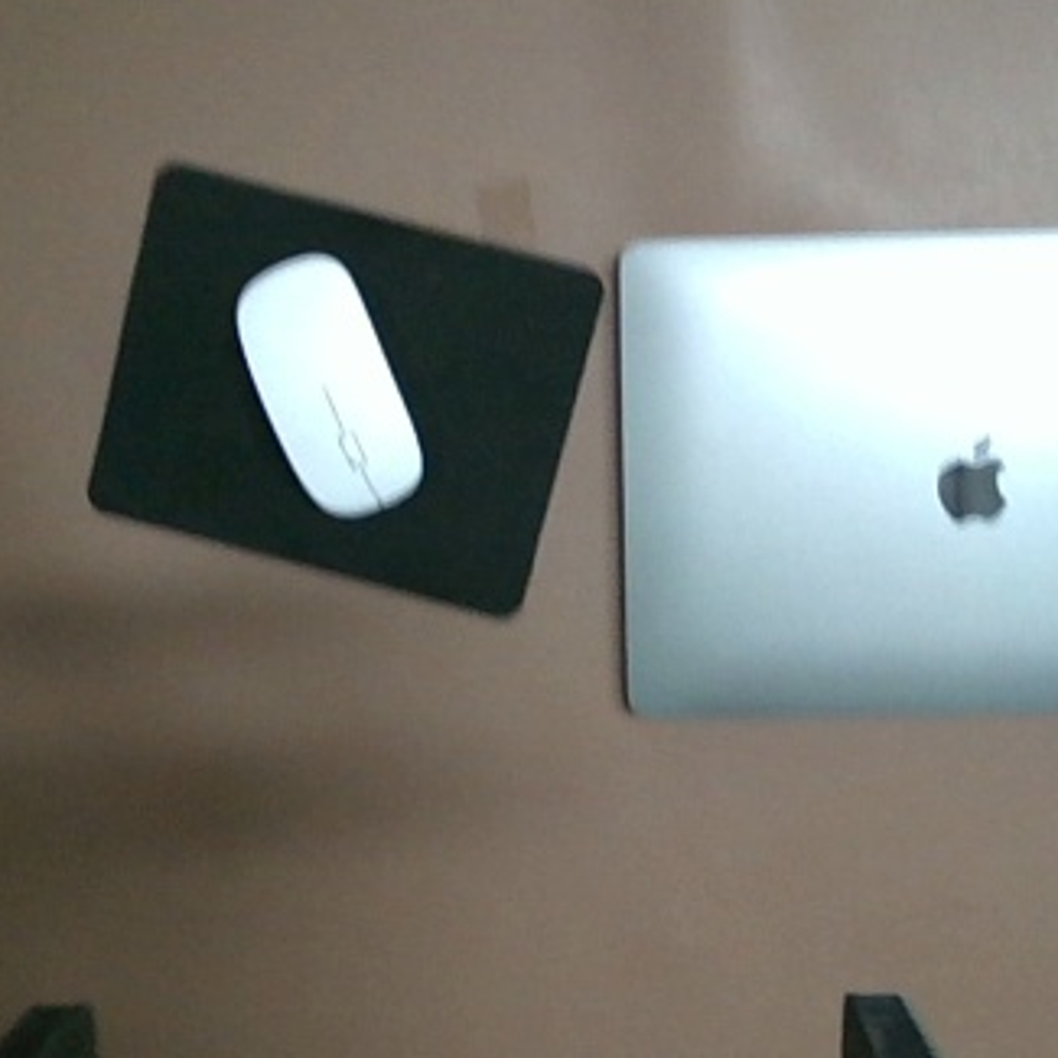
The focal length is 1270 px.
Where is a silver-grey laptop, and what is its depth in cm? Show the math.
Location: (942, 470)
Edges: (973, 232), (983, 710)
Size in the image = sqrt((983 - 973)^2 + (710 - 232)^2) = 478 px
Physical size ≈ 21.1 cm
Depth = focal length * physical size / size in the image = 1270 * 21.1 / 478 = 56.1 cm
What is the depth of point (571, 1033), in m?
0.601
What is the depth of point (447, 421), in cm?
56.5
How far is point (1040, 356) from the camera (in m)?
0.545
